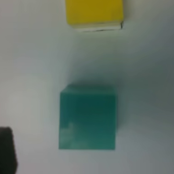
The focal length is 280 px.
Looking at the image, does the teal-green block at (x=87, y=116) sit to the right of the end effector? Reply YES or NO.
NO
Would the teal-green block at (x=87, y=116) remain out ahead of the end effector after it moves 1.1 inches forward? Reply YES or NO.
YES
